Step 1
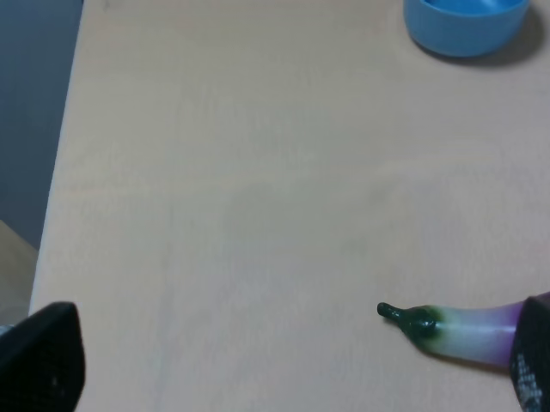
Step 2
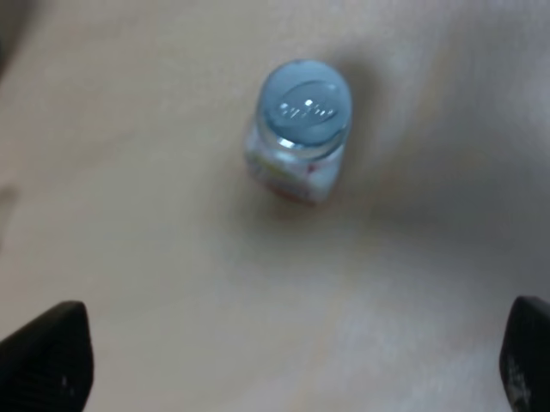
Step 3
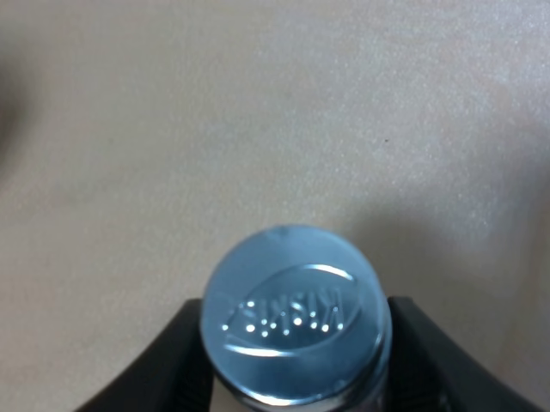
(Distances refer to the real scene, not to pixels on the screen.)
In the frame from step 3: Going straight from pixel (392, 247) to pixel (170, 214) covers 8.2 cm.
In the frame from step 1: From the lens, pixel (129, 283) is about 40.6 cm away.
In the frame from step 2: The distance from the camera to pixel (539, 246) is 23.8 cm.
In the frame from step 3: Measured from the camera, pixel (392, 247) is 17.4 cm away.
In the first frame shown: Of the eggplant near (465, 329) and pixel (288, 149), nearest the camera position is the eggplant near (465, 329).
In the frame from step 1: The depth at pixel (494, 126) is 46.4 cm.
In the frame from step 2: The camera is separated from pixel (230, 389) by 22.5 cm.
